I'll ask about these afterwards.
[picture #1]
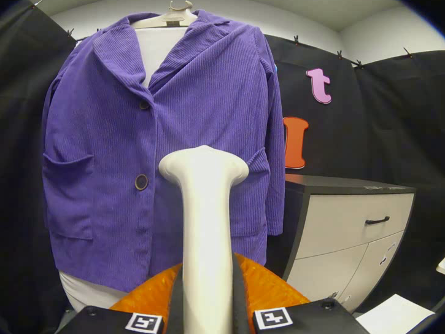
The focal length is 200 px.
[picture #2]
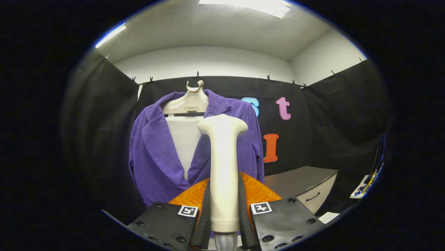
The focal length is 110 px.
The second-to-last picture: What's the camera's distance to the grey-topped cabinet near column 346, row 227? 14.7 in
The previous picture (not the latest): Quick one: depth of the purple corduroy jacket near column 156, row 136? 10.1 in
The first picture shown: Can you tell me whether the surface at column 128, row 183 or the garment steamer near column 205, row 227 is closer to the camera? the garment steamer near column 205, row 227
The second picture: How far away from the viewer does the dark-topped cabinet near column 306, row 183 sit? 16.5 in
